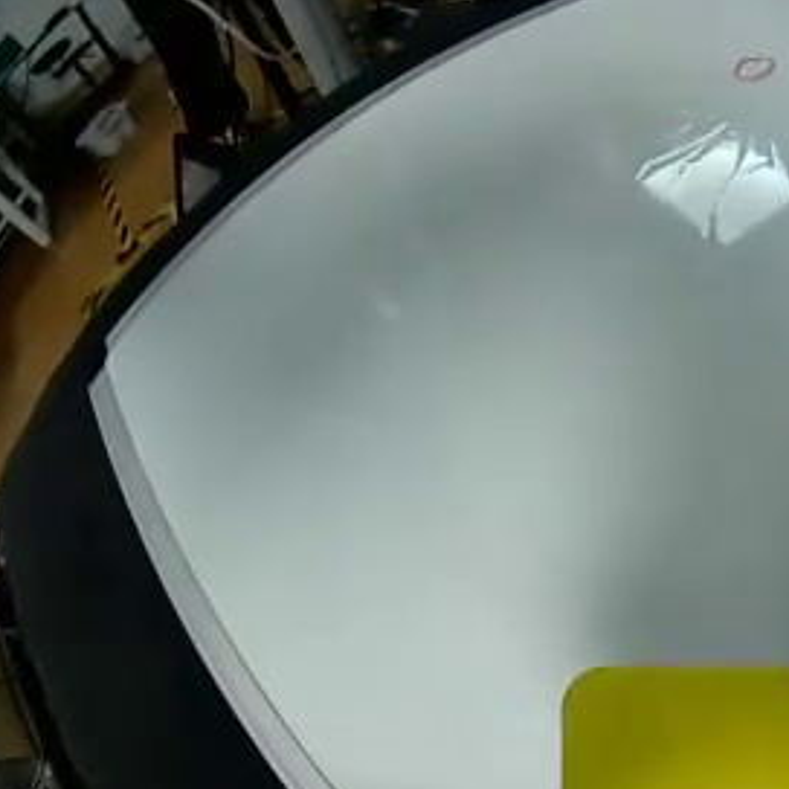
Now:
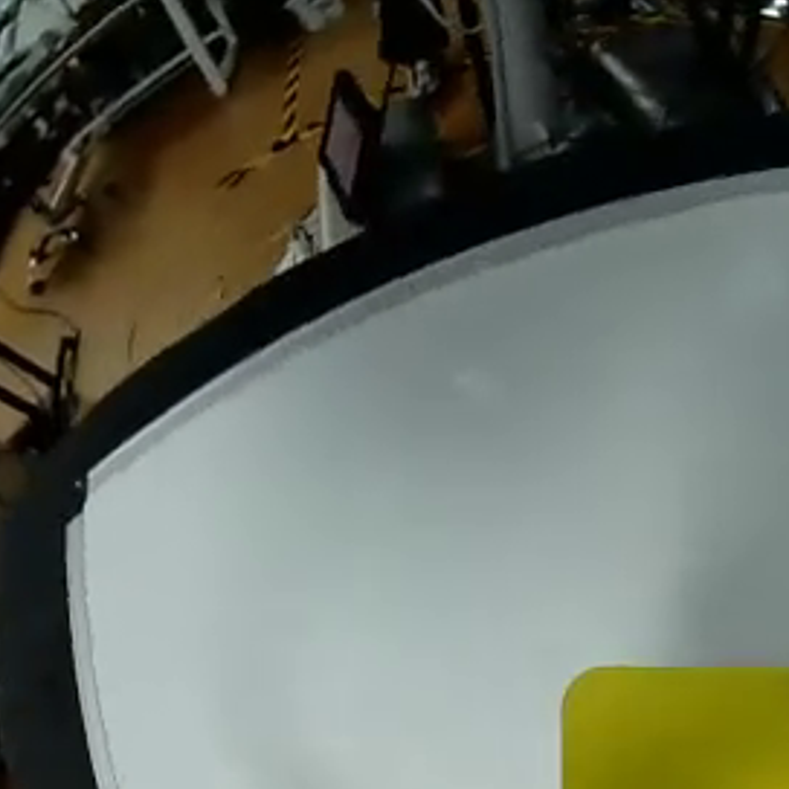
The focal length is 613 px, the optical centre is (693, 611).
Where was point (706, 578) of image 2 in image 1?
[650, 134]
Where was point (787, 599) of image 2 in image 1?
[709, 130]
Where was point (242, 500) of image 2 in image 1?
[276, 244]
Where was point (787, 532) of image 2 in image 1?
[692, 106]
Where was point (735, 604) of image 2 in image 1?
[676, 140]
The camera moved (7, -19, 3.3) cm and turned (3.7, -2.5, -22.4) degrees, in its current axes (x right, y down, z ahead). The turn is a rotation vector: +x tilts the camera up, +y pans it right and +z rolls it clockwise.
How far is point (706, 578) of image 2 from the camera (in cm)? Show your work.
In image 1: (650, 134)
Lens distortion: too large to triangulate
Depth by eye ≈ 20.5 cm
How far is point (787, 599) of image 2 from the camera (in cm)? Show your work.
In image 1: (709, 130)
Lens distortion: too large to triangulate
Depth by eye ≈ 20.5 cm
